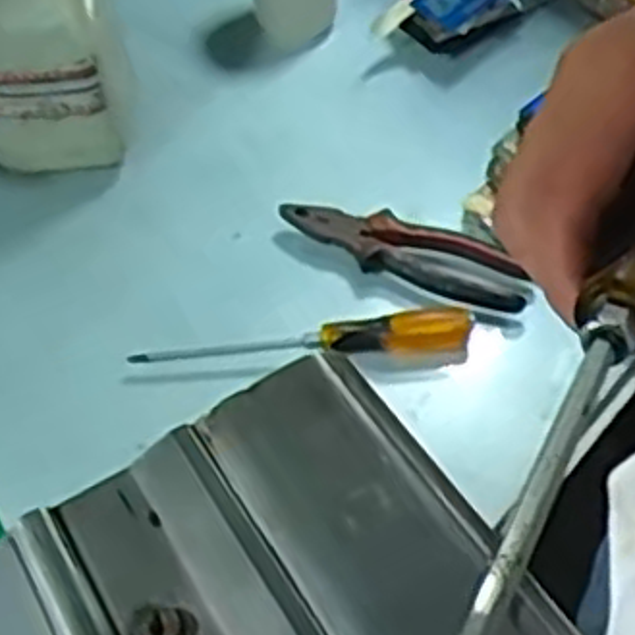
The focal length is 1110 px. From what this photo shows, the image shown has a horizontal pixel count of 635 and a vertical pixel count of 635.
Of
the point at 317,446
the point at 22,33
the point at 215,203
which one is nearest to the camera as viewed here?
the point at 317,446

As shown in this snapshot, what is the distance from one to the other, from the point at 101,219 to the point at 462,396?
32.2cm

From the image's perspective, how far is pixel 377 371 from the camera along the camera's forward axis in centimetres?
78.4

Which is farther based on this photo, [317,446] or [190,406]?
[190,406]

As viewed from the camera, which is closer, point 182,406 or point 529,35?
point 182,406

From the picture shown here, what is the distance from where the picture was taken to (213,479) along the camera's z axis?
22.5 centimetres

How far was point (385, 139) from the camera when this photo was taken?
94.9 cm

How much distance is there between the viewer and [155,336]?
80.9 cm

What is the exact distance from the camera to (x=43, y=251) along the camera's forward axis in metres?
0.87

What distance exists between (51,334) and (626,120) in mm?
599

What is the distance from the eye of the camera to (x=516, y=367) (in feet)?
2.58

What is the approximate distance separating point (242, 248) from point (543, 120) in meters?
0.57

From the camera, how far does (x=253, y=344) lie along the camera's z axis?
31.75 inches

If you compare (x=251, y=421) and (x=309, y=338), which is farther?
(x=309, y=338)

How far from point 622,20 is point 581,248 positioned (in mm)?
73

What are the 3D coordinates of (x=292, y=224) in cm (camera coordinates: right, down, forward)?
(-1.9, -7.2, 85.6)

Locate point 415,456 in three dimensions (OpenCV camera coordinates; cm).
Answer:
(1.9, 2.7, 22.0)

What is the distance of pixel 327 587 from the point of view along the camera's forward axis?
204 millimetres

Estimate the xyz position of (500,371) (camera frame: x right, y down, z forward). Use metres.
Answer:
(0.129, 0.038, 0.787)

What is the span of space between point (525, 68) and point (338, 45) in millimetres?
166

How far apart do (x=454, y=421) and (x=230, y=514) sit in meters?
0.57

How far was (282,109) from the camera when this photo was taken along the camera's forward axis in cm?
93.9

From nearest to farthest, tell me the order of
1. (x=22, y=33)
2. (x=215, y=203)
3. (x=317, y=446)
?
(x=317, y=446), (x=22, y=33), (x=215, y=203)
